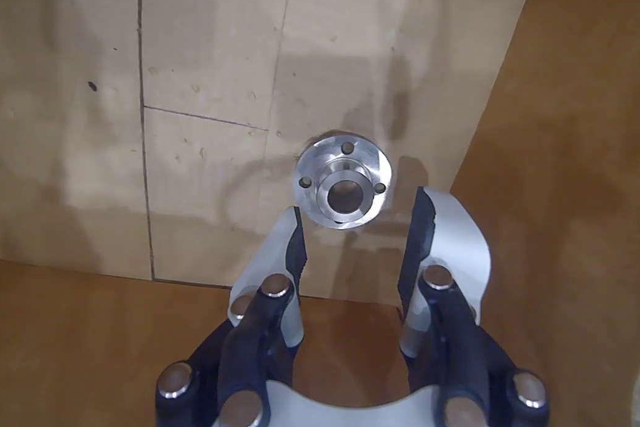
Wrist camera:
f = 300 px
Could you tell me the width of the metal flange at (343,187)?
Approximately 2.2 inches.
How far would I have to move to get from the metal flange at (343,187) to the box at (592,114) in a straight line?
Approximately 4.6 inches.
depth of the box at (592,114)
Approximately 3.9 inches.
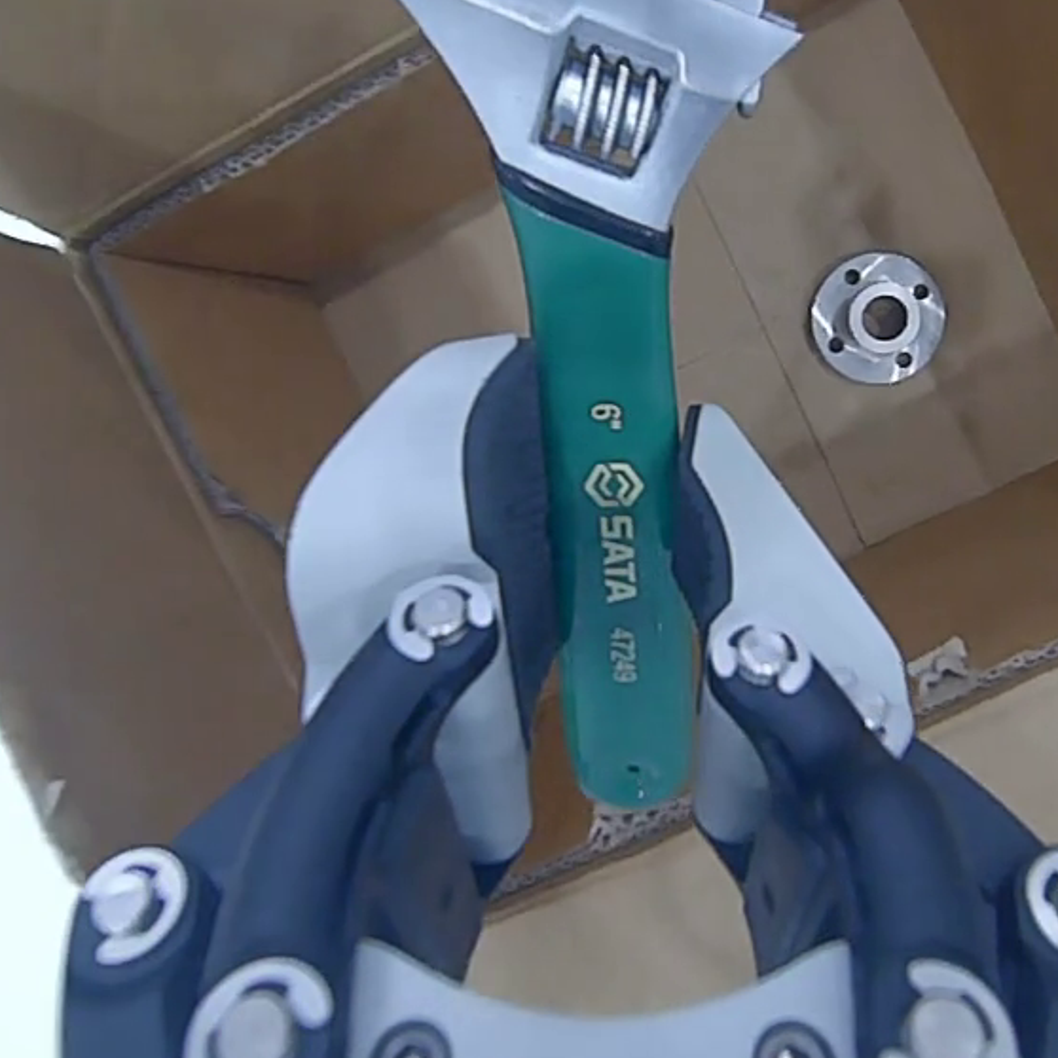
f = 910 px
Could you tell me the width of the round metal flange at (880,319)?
Approximately 2.3 inches.
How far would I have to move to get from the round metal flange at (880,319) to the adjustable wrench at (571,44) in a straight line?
Approximately 12.7 inches.
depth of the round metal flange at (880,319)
Approximately 15.7 inches.
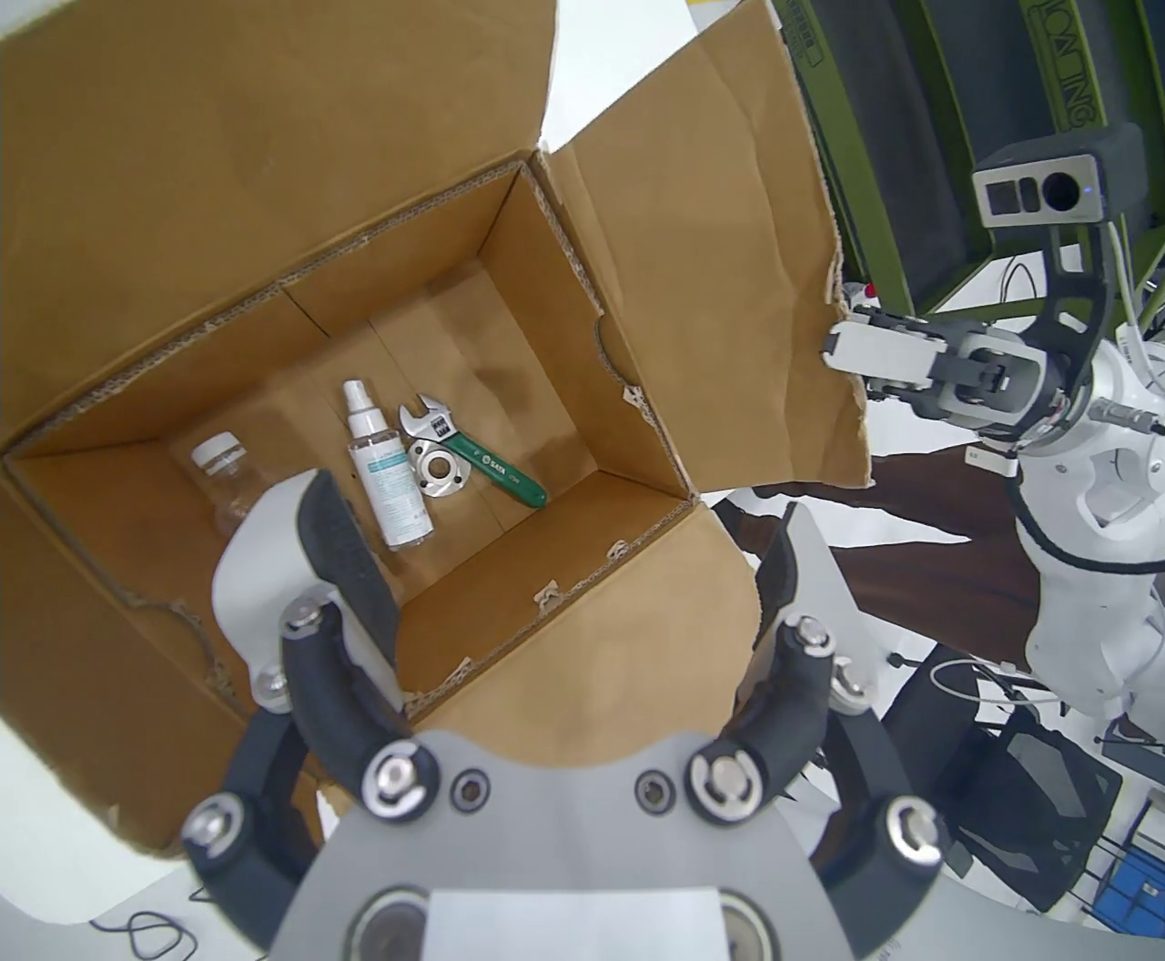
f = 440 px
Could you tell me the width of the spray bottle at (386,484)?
Approximately 1.6 inches.
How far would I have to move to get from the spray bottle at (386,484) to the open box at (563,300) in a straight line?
Approximately 7.6 inches.
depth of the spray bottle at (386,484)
Approximately 13.3 inches.
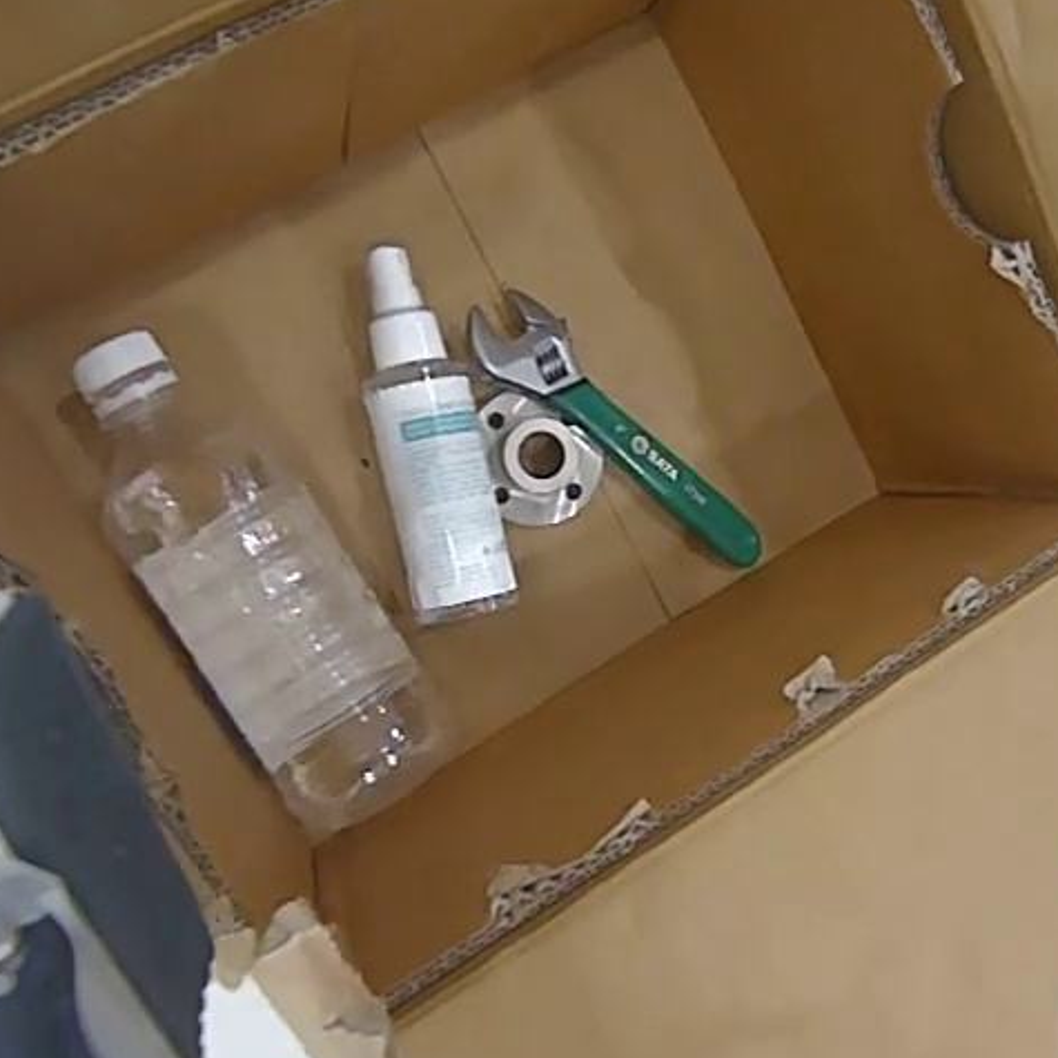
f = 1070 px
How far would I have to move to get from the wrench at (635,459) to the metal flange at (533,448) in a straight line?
Approximately 1.6 inches.
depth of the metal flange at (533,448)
Approximately 16.4 inches.
